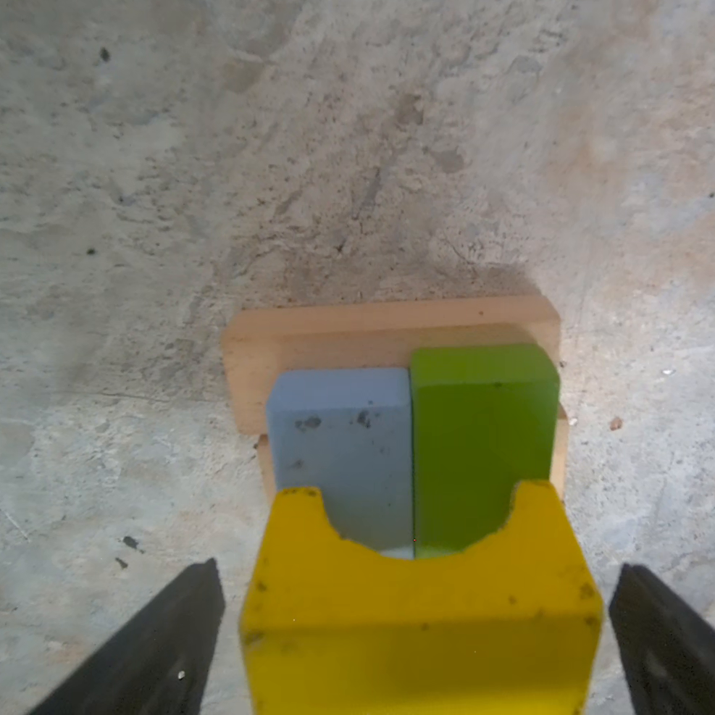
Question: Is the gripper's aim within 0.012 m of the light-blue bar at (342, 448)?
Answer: no

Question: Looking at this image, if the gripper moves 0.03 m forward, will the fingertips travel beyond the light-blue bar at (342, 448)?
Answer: yes

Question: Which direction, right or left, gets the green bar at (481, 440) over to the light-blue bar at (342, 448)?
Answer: left

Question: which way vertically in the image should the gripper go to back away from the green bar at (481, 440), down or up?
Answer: down

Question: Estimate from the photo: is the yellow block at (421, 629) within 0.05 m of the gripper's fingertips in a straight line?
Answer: yes

